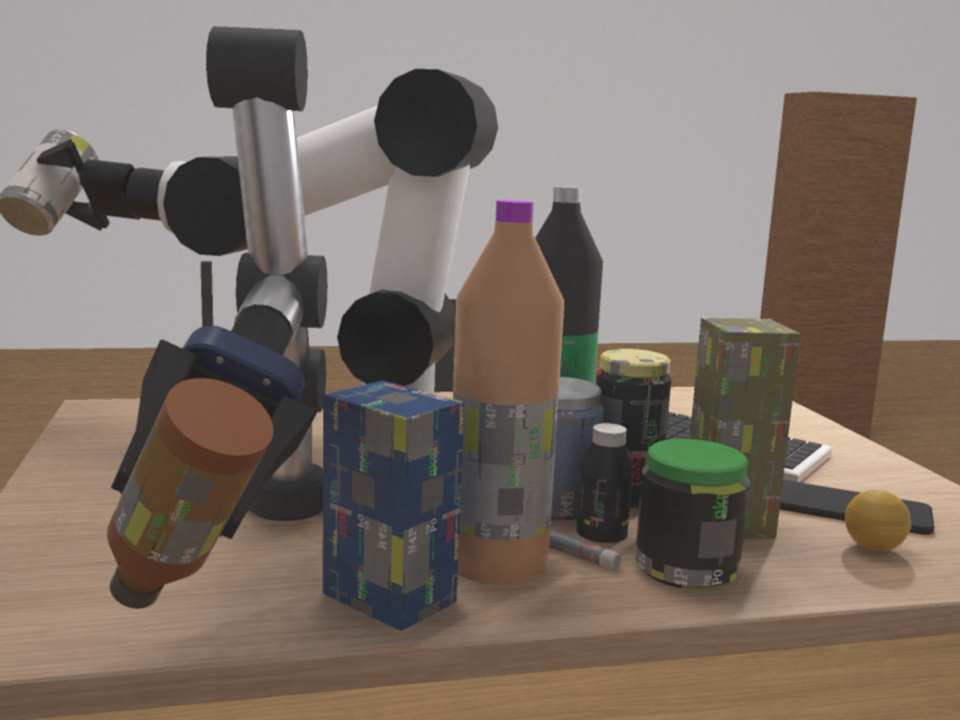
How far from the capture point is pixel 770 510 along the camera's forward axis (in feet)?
2.935

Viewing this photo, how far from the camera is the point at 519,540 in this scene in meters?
0.780

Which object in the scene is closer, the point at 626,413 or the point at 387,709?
the point at 626,413

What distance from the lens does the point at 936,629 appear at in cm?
79.0

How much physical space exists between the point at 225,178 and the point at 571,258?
380 mm

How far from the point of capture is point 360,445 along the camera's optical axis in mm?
702

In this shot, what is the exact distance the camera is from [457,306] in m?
0.767

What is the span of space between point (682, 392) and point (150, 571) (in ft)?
3.342

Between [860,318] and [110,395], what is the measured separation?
10.526 feet

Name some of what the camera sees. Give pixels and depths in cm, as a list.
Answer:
- jar [692,514]: 77.1 cm
- bottle [184,486]: 50.0 cm

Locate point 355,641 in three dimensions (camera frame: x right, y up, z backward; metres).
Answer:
(-0.090, -0.204, -0.689)

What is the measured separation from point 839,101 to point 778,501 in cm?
312.4

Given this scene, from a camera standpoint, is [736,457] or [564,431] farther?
[564,431]

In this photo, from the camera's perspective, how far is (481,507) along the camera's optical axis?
774mm

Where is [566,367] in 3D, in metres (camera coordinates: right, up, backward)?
(0.094, -0.008, -1.032)

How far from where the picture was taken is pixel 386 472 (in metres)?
0.688

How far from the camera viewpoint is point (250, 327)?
69.0 centimetres

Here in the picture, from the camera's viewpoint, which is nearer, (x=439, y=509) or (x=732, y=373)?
(x=439, y=509)
